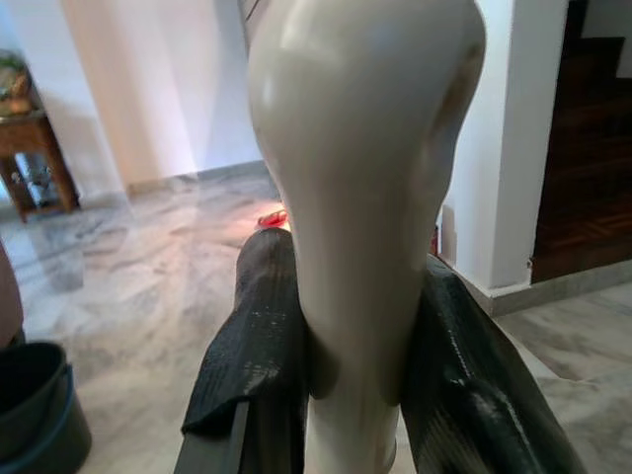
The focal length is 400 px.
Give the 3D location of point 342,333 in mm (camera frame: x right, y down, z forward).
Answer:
(4, 15, 63)

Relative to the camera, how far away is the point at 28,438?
848mm

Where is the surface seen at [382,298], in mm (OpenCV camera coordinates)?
(10, 9, 60)

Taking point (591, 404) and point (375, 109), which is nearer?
point (375, 109)

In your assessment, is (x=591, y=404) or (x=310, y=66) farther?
(x=591, y=404)

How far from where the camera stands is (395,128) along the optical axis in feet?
0.202

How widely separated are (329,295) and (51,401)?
3.480ft

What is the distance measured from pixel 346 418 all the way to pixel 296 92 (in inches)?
2.39

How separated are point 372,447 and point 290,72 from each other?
77 mm

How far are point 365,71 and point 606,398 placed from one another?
3.860ft

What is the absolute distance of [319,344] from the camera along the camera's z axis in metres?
0.067

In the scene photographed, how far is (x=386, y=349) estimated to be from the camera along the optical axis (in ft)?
0.218

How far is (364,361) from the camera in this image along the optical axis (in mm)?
67

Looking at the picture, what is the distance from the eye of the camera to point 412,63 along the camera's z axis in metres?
0.057

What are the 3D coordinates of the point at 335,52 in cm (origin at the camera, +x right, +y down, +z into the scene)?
(0.2, -2.6, 5.6)

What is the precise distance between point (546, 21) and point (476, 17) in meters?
1.125

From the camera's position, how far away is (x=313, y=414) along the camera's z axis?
0.085 meters

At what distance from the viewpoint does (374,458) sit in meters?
0.091

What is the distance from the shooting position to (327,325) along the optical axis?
0.063 meters

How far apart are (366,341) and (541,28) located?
1152mm
